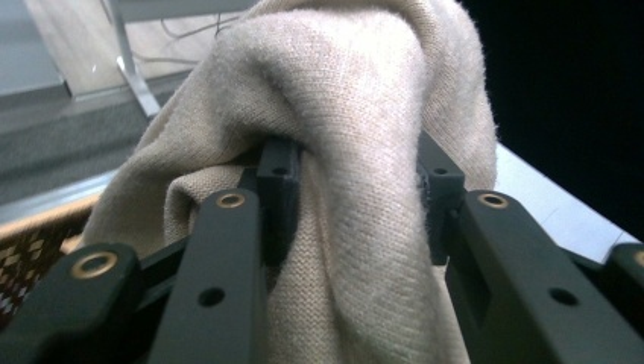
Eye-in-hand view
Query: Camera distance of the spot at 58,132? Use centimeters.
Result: 138.5 cm
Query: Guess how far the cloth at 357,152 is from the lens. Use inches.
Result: 3.3 in
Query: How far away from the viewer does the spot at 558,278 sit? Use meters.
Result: 0.059 m
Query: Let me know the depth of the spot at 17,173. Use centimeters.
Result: 122.0 cm
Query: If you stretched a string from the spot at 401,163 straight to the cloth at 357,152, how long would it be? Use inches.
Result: 0.5 in
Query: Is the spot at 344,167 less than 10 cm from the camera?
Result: Yes
